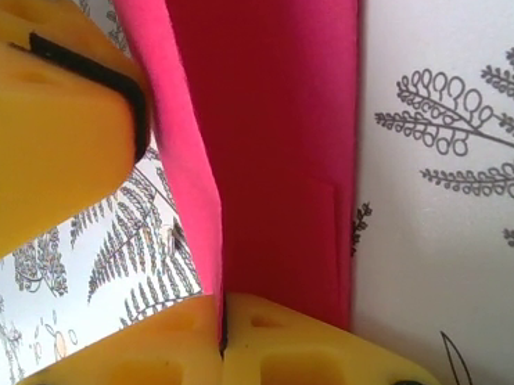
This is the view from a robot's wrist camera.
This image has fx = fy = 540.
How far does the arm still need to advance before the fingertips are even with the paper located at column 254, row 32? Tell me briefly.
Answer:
Around 1.4 centimetres forward.
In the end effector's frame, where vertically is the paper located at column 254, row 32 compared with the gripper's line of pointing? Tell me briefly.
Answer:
You need 4.7 centimetres up.
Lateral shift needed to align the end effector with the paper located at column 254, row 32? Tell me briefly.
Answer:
Close to 0.5 centimetres right.
